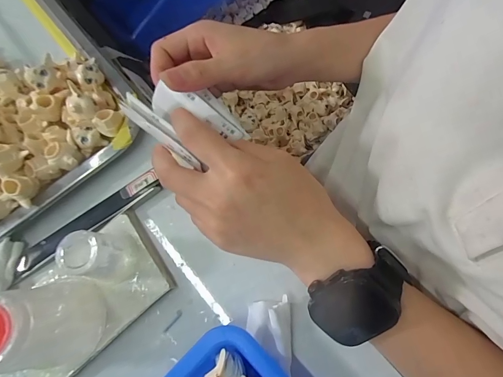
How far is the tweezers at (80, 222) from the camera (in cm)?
24.2
